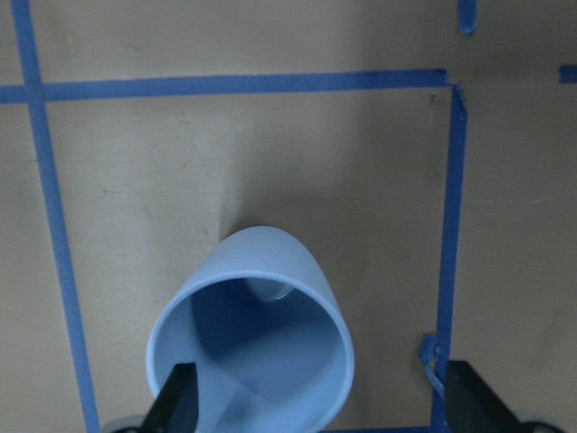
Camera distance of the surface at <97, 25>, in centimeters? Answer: 22.2 cm
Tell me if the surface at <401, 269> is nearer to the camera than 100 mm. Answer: No
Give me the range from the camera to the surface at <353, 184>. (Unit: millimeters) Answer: 246 mm
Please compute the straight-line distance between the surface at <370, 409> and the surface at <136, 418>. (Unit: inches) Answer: 6.4 in
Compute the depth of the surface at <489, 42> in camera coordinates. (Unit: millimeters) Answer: 226 mm
